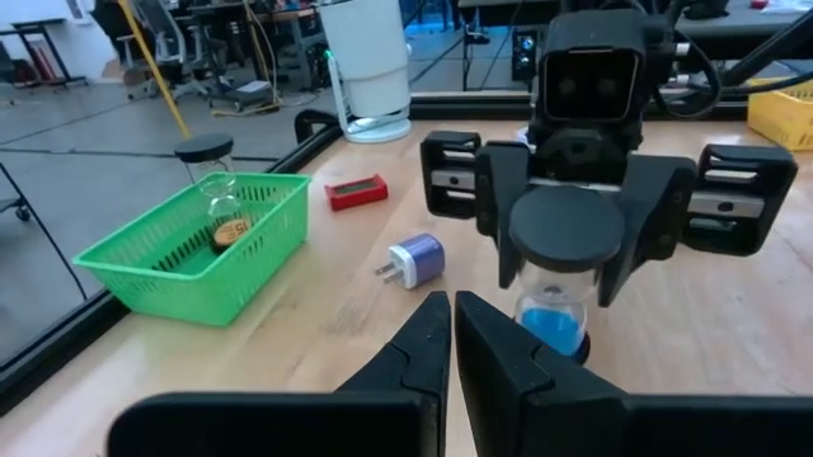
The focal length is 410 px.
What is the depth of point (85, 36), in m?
5.155
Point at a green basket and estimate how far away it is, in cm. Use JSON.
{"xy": [191, 259], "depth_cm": 36.5}
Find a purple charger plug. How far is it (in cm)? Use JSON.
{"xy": [416, 259], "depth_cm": 29.9}
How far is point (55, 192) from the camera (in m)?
2.695
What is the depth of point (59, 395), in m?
0.255
